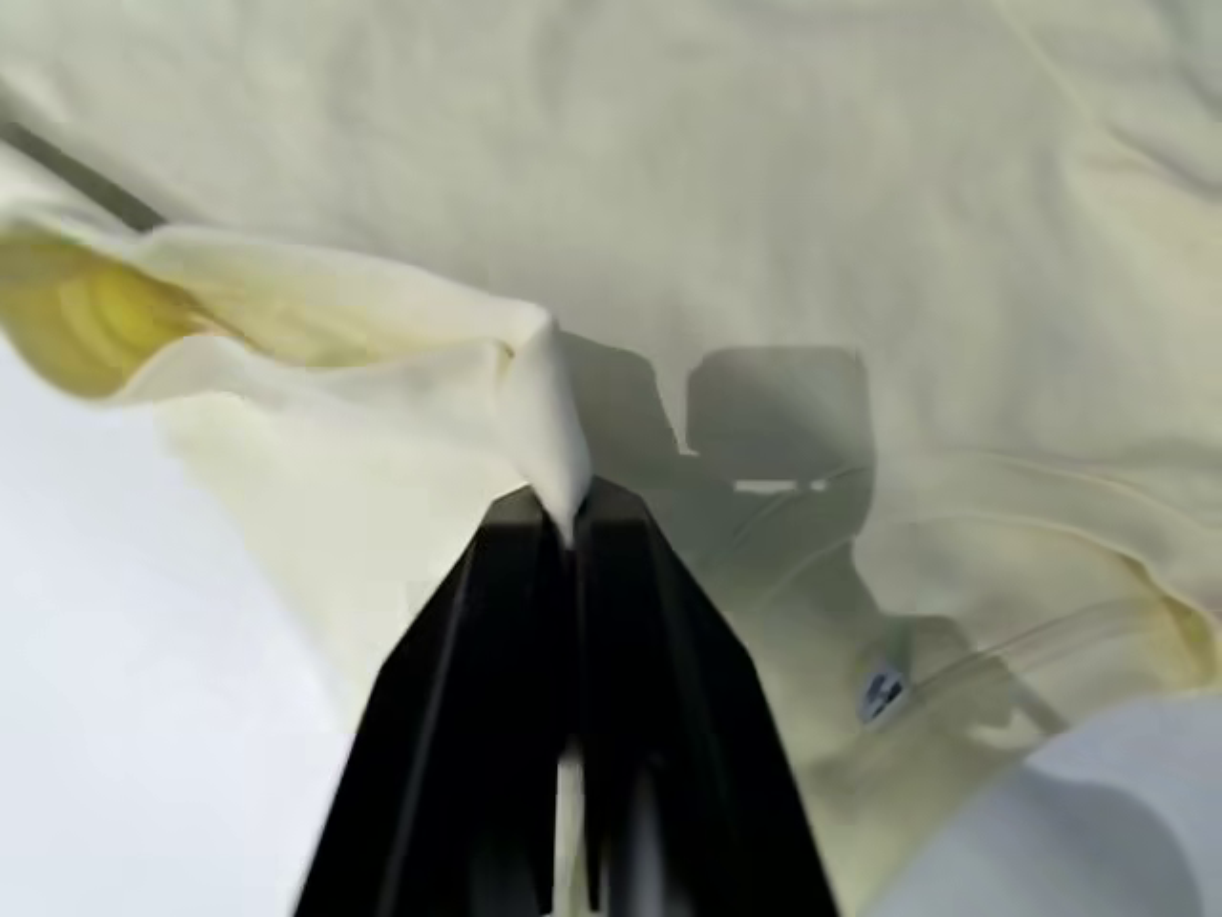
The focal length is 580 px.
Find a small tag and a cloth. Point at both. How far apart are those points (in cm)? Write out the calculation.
Small tag: at (884, 696), depth ≈ 14.5 cm
Cloth: at (871, 258), depth ≈ 15.4 cm
Offset in the image plane ≈ 11.3 cm
Depth offset = 15.4 − 14.5 = 0.9 cm
Total distance = √(offset in the image plane² + depth offset²) = √(11.3² + 0.9²) = 11.3 cm
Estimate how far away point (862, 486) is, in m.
0.147
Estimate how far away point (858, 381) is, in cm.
14.7
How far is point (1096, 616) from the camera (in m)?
0.142
